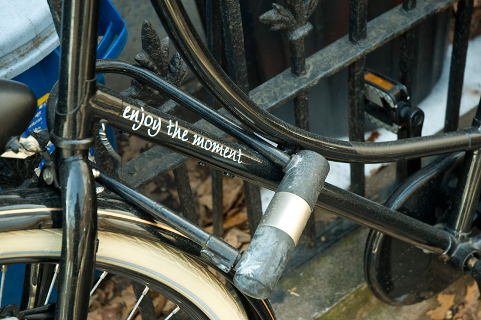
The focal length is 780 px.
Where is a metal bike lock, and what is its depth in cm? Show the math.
Location: (282, 225)
Opposite edges: (247, 295), (315, 153)
Size in pixels = sqrt((315 - 247)**2 + (295 - 153)**2) = 157 px
Physical size ~ 16.8 cm
Distance = focal length * physical size / size in pixels = 780 * 16.8 / 157 = 83.5 cm
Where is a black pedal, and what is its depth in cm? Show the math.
Location: (386, 101)
Opposite edges: (369, 70), (400, 129)
Size in pixels = sqrt((400 - 369)**2 + (129 - 70)**2) = 67 px
Physical size ~ 10.8 cm
Distance = focal length * physical size / size in pixels = 780 * 10.8 / 67 = 125.7 cm
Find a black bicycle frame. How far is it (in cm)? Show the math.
Location: (257, 168)
Opposite edges: (92, 102), (450, 246)
Size in pixels = sqrt((450 - 92)**2 + (246 - 102)**2) = 386 px
Physical size ~ 45.3 cm
Distance = focal length * physical size / size in pixels = 780 * 45.3 / 386 = 91.5 cm
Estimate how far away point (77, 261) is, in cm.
82.0
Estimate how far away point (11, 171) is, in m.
1.040
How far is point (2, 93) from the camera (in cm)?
80.6
